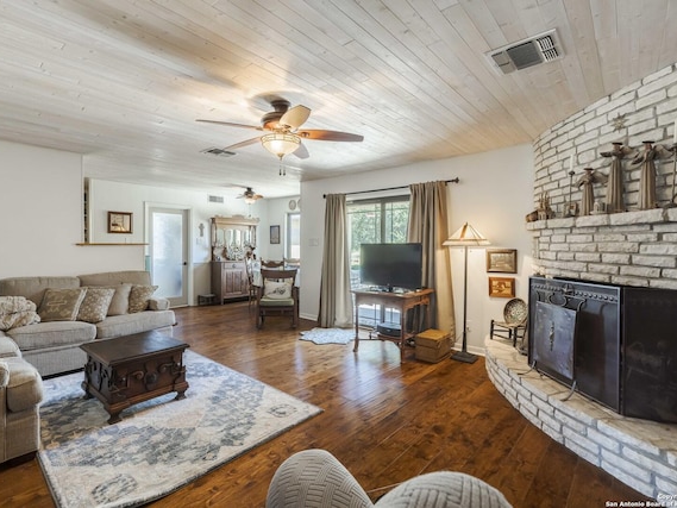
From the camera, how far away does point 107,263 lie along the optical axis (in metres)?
4.47

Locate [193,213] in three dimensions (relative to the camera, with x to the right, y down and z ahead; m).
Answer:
(-3.03, -0.84, 7.15)

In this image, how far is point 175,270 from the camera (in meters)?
7.05

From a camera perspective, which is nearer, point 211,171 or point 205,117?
point 205,117

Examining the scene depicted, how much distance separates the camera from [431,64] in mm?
2173

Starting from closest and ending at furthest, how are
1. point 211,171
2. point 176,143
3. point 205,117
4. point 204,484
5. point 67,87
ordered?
point 204,484 < point 67,87 < point 205,117 < point 176,143 < point 211,171

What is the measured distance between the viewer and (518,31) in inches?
72.9

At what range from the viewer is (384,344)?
4.63 meters

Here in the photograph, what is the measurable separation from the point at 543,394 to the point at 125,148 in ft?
15.4

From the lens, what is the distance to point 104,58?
2.04 metres

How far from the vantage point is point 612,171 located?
2500 mm

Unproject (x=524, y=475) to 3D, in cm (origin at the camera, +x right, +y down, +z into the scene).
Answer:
(106, 127, 204)

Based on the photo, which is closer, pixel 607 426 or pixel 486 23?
pixel 486 23

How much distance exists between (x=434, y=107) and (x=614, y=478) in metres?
2.72

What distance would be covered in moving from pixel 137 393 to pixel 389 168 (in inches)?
158

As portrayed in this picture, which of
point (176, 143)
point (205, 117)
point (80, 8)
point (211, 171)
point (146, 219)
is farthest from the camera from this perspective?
point (146, 219)

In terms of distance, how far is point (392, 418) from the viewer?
8.71ft

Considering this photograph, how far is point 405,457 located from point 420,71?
243cm

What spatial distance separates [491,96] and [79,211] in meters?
4.69

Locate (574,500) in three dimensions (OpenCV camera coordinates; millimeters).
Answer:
(1224, 1282, 1852)

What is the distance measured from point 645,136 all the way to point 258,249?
728 centimetres

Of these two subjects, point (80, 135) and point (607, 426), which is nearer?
point (607, 426)

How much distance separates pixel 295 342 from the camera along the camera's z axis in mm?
4651
